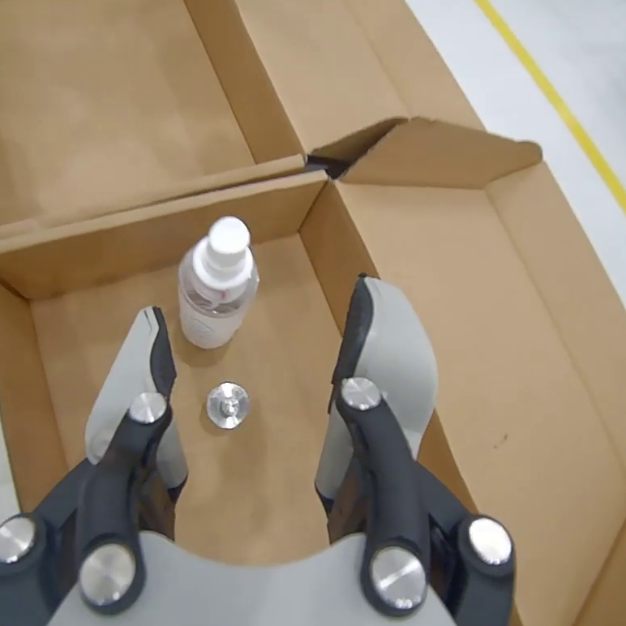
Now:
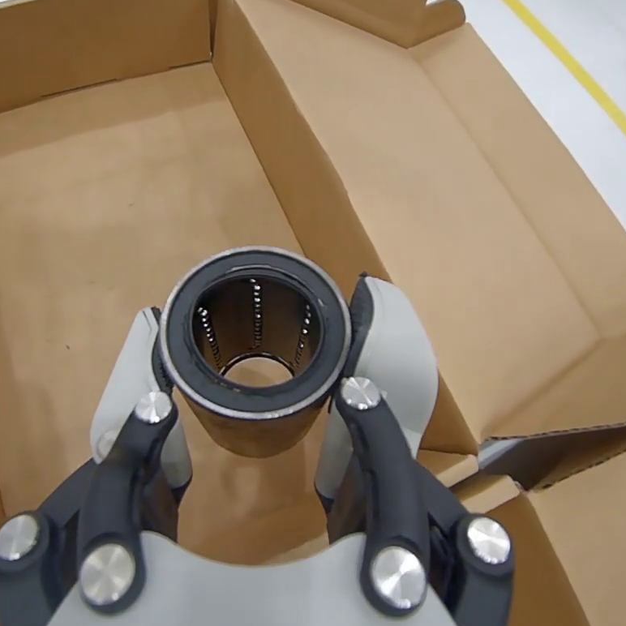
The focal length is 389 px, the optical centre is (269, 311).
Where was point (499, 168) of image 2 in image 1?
[382, 56]
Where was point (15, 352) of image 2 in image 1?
[1, 123]
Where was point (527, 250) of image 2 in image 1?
[392, 108]
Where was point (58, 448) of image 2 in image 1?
[31, 183]
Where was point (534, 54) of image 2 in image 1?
[482, 32]
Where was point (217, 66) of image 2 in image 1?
out of view
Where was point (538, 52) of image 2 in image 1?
[486, 30]
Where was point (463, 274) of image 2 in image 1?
[321, 83]
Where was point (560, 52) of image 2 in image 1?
[506, 32]
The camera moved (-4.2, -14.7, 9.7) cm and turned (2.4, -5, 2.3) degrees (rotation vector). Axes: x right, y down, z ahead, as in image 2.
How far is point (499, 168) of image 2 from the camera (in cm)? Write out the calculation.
Match in image 1: (382, 56)
Lens distortion: too large to triangulate
Depth by eye ~ 30.9 cm
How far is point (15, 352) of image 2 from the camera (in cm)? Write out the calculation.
Match in image 1: (1, 123)
Lens distortion: too large to triangulate
Depth by eye ~ 21.4 cm
